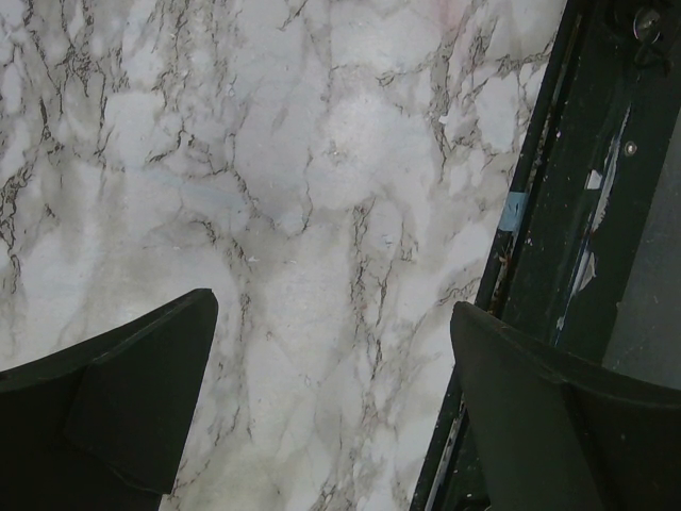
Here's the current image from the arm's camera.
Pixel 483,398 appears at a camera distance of 11.2 centimeters.
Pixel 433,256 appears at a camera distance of 30.7 centimeters.
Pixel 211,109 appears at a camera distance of 24.5 centimeters.
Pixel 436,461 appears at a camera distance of 33.7 centimeters.
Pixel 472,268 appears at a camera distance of 32.1 centimeters.
